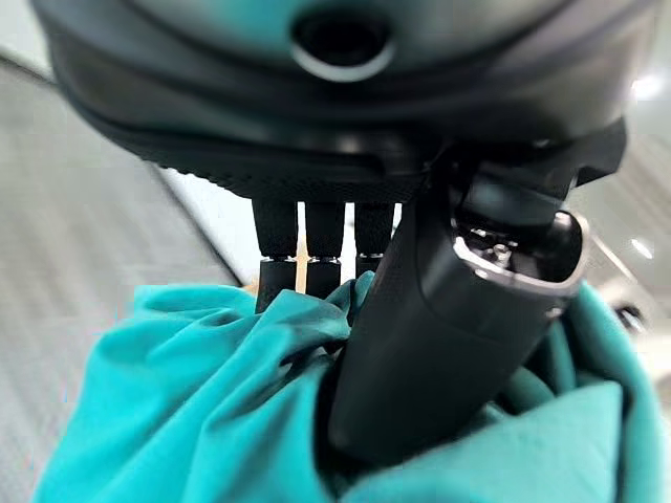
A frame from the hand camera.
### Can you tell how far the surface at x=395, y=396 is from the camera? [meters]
about 0.070 m

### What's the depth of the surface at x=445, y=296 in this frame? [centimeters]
about 5.7 cm

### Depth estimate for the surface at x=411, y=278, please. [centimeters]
about 6.2 cm

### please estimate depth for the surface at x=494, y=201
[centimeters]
about 6.2 cm

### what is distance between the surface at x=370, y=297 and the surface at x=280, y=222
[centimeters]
about 7.8 cm

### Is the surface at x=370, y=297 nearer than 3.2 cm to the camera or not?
no

